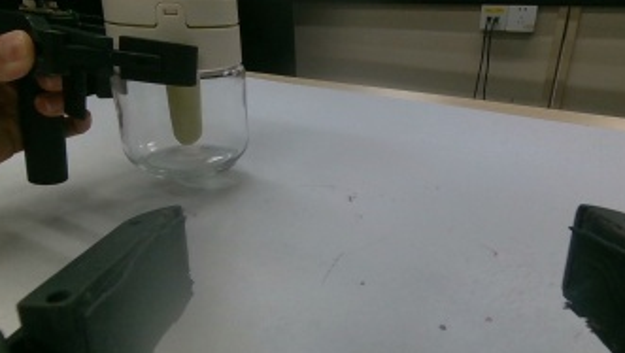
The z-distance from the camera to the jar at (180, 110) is 261 millimeters.
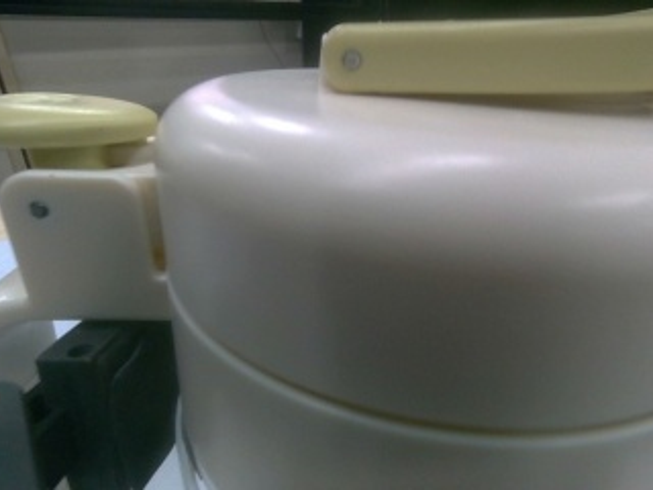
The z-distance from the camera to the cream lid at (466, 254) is 40 millimeters.
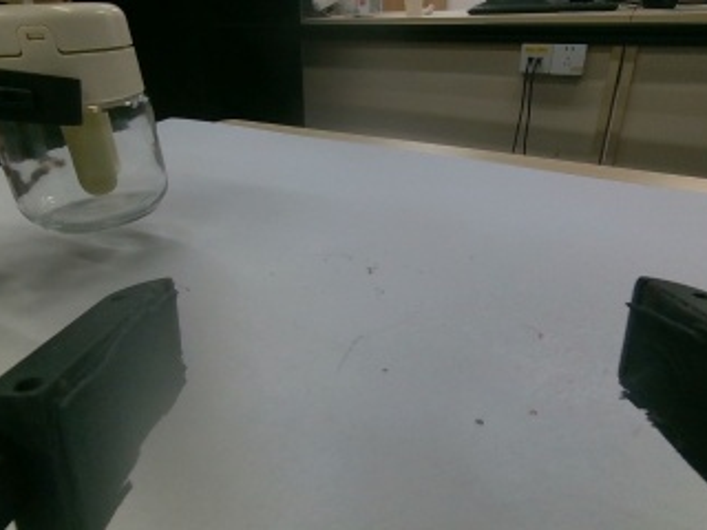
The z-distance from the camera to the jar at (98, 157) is 263 millimeters.
